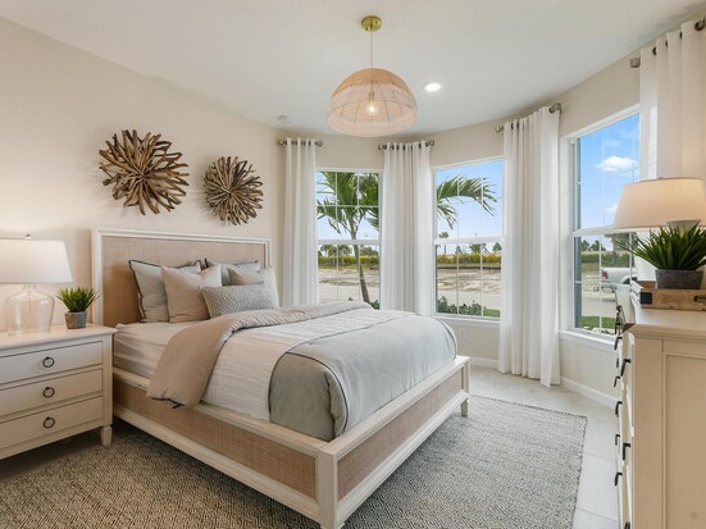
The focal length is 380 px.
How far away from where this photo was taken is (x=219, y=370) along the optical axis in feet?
6.10

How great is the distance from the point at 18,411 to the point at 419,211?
3.76m

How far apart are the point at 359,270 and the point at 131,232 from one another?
8.19 feet

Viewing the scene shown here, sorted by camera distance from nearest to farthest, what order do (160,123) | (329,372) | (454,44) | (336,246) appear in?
1. (329,372)
2. (454,44)
3. (160,123)
4. (336,246)

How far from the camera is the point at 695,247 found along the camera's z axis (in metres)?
1.35

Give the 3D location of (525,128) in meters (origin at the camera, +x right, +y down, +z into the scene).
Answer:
(1.70, -1.33, 3.71)

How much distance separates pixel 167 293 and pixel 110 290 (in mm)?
428

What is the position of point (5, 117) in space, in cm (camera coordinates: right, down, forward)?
(-217, -92, 234)

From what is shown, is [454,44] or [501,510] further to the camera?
[454,44]

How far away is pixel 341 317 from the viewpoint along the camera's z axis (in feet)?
8.55

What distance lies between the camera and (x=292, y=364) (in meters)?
1.65

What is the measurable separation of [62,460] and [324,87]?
128 inches

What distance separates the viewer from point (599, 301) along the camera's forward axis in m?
3.28

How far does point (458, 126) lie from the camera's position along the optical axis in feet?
13.9

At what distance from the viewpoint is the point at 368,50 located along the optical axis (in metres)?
2.69

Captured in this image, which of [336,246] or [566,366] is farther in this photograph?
[336,246]

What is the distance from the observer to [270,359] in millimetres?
1723

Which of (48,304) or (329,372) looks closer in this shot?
(329,372)

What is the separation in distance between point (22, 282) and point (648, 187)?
11.2ft

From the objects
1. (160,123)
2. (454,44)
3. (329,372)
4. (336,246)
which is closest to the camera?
(329,372)

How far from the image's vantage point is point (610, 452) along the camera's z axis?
2.28m

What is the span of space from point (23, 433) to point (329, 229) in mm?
3240

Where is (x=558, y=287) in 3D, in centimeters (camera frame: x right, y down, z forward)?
(188, 21, 347)
